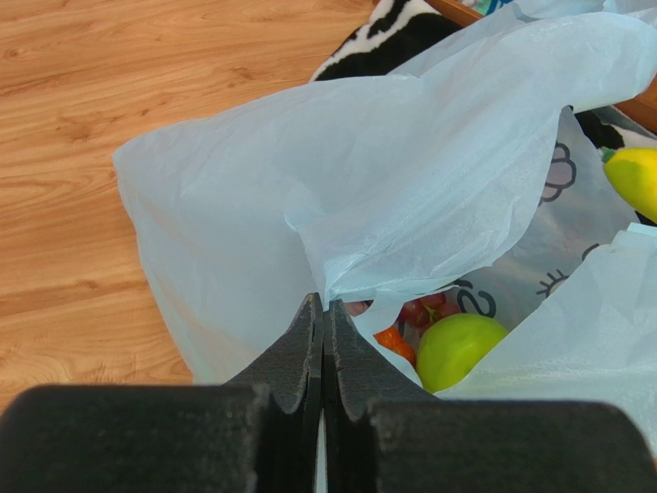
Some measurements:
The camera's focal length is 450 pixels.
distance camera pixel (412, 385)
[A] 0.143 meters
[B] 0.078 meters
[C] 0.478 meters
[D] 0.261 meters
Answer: B
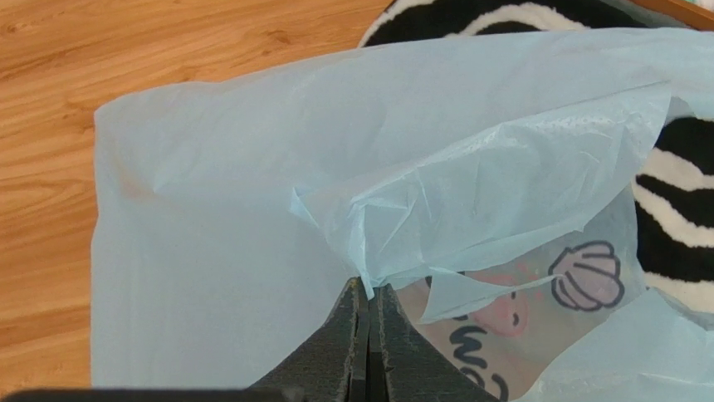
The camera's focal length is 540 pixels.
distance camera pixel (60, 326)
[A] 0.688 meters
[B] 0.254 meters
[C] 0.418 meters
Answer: C
